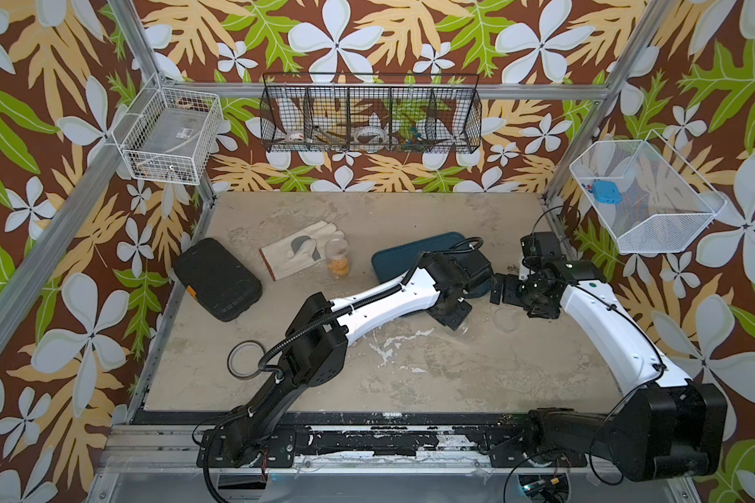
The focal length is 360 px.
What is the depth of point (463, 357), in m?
0.889
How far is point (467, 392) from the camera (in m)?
0.837
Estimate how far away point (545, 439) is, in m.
0.649
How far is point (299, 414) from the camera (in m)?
0.822
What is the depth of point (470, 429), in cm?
78.6
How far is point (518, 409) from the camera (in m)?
0.814
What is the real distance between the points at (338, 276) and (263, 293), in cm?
21.7
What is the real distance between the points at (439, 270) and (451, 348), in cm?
38.0
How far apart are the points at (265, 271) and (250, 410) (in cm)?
48.2
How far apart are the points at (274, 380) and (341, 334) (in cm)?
17.6
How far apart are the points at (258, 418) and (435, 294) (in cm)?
36.9
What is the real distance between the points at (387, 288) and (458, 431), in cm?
45.0
